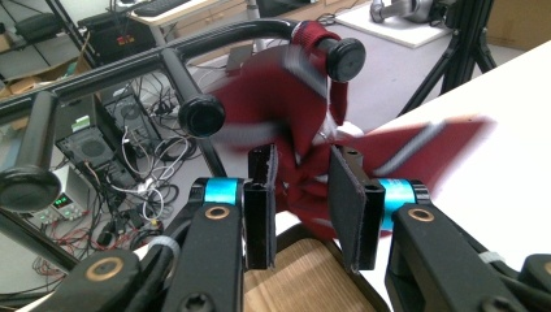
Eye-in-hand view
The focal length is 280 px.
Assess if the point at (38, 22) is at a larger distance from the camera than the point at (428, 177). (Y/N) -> Y
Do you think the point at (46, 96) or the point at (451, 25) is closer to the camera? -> point at (46, 96)
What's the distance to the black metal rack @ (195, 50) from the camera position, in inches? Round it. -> 5
